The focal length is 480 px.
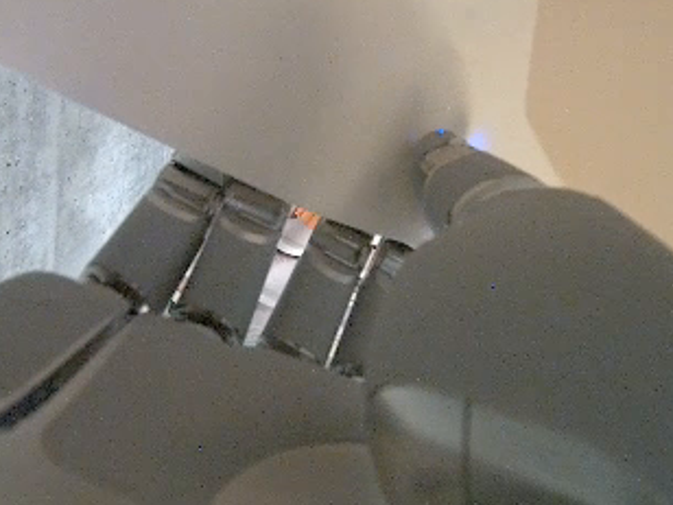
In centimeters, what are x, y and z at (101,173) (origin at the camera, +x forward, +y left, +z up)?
(87.6, 43.5, 13.5)

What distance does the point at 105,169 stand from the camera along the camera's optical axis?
2.935 feet

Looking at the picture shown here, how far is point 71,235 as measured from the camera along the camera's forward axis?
84.5 centimetres

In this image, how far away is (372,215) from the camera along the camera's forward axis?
0.442 feet

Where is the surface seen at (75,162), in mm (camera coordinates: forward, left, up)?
(774, 429, 136)

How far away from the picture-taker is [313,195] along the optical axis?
0.429 feet

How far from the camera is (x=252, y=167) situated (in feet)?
0.412

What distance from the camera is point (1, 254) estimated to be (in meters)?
0.659

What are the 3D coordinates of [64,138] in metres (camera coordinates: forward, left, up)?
(0.719, 0.416, 0.161)

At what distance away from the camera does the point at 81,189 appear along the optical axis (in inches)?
32.53

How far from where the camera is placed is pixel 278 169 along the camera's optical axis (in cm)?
12.8

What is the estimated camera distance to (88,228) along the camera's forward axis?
2.959 feet
